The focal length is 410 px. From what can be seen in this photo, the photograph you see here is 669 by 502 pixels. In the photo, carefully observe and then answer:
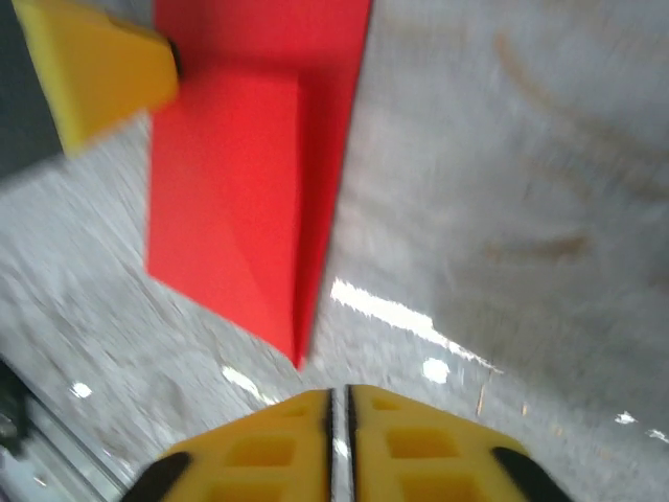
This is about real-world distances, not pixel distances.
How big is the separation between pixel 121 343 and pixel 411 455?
0.625 feet

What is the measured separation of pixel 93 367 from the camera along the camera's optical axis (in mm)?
238

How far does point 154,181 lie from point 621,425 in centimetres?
17.7

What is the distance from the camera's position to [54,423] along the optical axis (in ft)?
0.951

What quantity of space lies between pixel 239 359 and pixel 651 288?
13.6 centimetres

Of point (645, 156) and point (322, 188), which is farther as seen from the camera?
point (322, 188)

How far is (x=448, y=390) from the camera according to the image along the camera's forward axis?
11.5 centimetres

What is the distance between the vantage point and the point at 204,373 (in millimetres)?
178

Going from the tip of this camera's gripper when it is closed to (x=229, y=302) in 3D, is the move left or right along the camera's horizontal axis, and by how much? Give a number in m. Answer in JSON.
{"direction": "left", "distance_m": 0.043}

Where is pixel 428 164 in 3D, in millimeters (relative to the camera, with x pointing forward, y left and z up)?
(107, -24, 23)

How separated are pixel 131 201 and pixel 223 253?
6.2 centimetres

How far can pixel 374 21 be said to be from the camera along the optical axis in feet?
0.353

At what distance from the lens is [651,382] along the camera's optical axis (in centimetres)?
8.8

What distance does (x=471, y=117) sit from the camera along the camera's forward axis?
9.9cm

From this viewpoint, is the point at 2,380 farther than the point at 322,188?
Yes

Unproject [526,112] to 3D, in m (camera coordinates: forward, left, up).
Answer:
(0.092, -0.043, 0.032)

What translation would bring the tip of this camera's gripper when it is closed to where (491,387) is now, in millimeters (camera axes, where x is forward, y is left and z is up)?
(15, -41, -1)

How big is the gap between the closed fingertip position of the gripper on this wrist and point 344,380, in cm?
4.3

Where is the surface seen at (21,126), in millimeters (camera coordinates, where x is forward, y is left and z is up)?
(98, 76, 30)

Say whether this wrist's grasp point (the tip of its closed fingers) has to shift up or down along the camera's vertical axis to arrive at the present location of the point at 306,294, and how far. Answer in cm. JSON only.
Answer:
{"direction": "up", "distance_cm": 2.1}

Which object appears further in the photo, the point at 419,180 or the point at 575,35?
the point at 419,180

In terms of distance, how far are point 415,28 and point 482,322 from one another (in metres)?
0.077

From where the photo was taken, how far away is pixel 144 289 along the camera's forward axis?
192 millimetres

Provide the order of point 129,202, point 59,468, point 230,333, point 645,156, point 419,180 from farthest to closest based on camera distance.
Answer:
point 59,468
point 129,202
point 230,333
point 419,180
point 645,156

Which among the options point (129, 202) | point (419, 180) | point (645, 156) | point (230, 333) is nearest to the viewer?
point (645, 156)

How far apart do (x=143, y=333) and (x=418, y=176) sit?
160 millimetres

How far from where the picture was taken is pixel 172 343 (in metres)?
0.188
